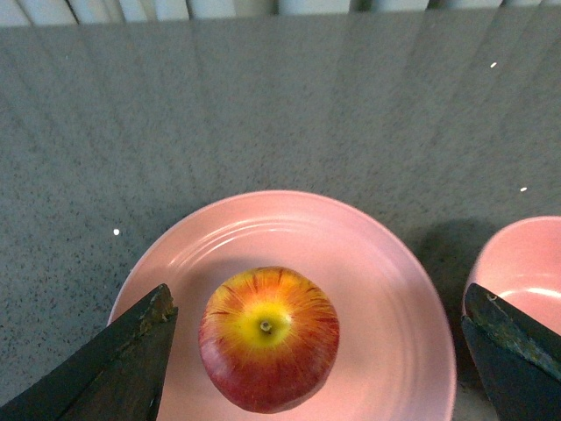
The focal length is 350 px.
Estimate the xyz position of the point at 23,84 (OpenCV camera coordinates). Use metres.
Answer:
(-0.274, -0.140, 0.370)

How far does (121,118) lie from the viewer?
34.4 cm

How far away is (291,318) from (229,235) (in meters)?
0.104

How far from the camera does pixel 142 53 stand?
409 millimetres

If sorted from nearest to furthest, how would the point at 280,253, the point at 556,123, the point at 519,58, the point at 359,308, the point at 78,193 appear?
the point at 359,308, the point at 280,253, the point at 78,193, the point at 556,123, the point at 519,58

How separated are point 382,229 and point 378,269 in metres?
0.028

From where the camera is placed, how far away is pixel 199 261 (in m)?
0.242

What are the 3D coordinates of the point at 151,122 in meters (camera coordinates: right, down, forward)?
(-0.127, -0.092, 0.342)

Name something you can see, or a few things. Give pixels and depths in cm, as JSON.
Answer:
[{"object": "plate", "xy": [386, 288], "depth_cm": 23.4}, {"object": "apple", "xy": [267, 338], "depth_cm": 16.0}]

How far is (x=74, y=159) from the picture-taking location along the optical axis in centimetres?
31.2

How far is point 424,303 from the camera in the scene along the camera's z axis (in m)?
0.217

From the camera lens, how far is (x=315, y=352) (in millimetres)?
158

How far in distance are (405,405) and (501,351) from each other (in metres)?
0.137

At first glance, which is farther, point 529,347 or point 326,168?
point 326,168

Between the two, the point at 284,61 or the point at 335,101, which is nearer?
the point at 335,101

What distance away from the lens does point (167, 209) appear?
28.2cm

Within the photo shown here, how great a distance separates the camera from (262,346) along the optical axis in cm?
15.8

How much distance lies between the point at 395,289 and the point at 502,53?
0.375 meters
